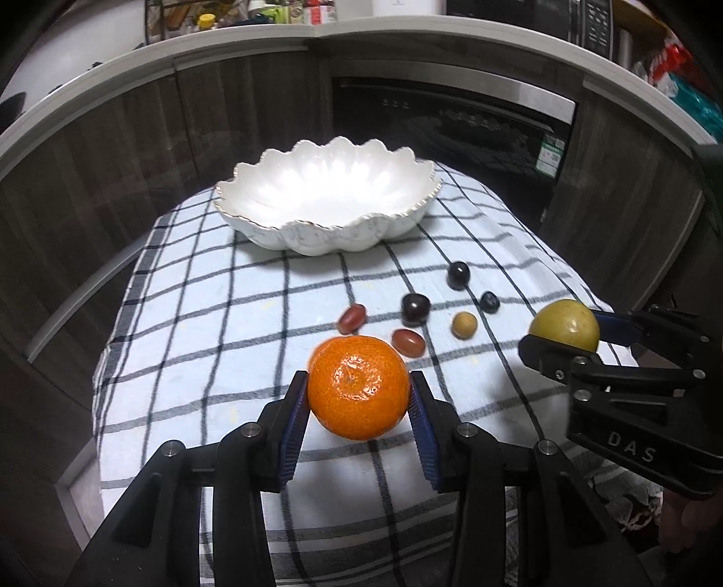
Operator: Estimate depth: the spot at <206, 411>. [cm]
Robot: Estimated at 18.1 cm.
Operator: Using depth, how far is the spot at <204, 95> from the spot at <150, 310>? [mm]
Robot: Roughly 468 mm.
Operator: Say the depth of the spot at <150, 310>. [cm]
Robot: Somewhere near 24.9 cm.
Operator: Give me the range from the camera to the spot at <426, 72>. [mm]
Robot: 420 mm.
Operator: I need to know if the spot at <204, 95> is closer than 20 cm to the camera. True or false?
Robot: False.
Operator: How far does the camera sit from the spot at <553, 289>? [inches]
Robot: Maybe 9.8 in.
